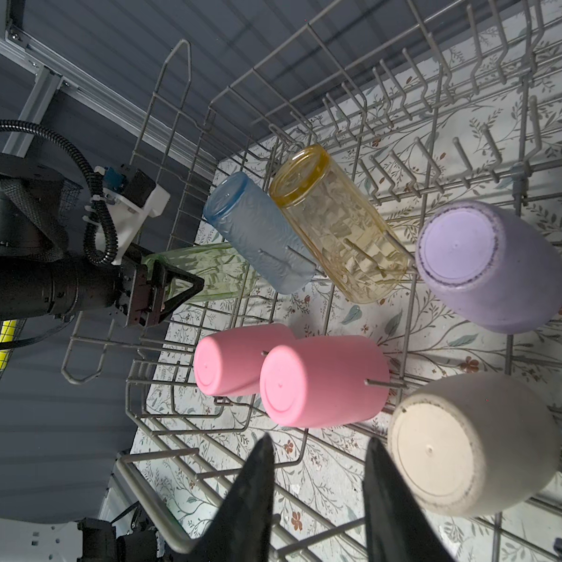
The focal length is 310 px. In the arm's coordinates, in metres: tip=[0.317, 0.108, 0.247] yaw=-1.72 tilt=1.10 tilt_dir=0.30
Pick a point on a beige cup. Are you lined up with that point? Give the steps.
Beige cup: at (473, 432)
Spot straight below the gripper: (322, 455)
Error right in the picture ≈ 0.017 m
Error up in the picture ≈ 0.009 m
Picture right, in the arm's axes = (cos(yaw), sin(yaw)) = (cos(-1.72), sin(-1.72)) = (-0.149, -0.989)
Picture up, in the arm's axes = (-sin(yaw), cos(yaw)) = (0.989, -0.149)
Move = error right · picture right + error up · picture up = 0.017 · (-0.149, -0.989) + 0.009 · (0.989, -0.149) = (0.006, -0.018) m
Goal = tip + move = (0.317, 0.108) + (0.006, -0.018) = (0.323, 0.090) m
Length of the move = √(0.006² + (-0.018)²) = 0.019 m
Lined up (within 0.02 m)? 0.019 < 0.02, so yes
